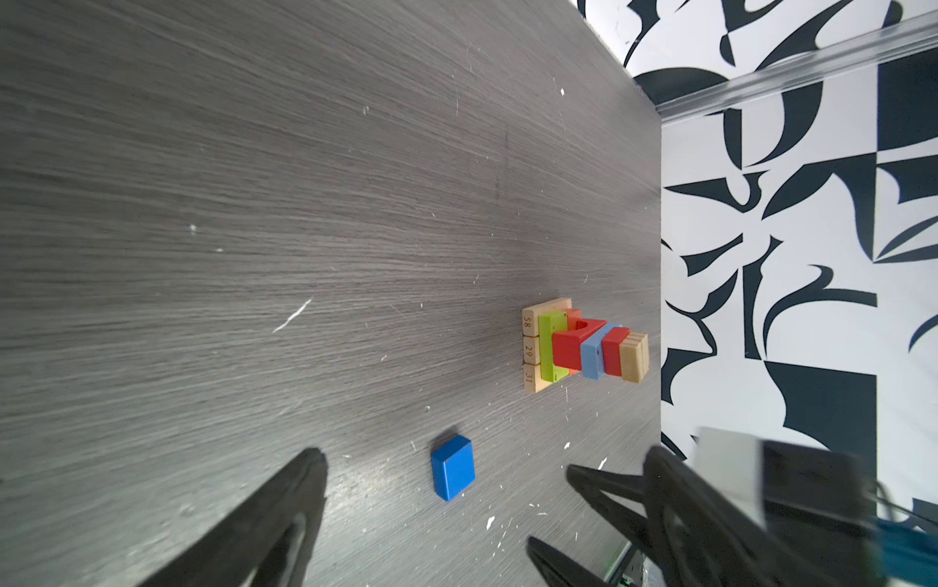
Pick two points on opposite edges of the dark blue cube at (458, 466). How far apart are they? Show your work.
Real span ≈ 3.2 cm
Opposite edges: (432, 470), (474, 465)
Span in the image = √((474 - 432)² + (470 - 465)²) = 42 px
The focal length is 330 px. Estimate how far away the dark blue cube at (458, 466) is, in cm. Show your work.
Distance from the camera = focal length · real span / span in the image = 330 · 3.2 / 42 = 25.1 cm
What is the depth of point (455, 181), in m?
0.26
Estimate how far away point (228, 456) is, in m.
0.15
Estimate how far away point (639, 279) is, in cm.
57.4
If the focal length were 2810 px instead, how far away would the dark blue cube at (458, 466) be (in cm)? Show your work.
Distance from the camera = focal length · real span / span in the image = 2810 · 3.2 / 42 = 214.1 cm
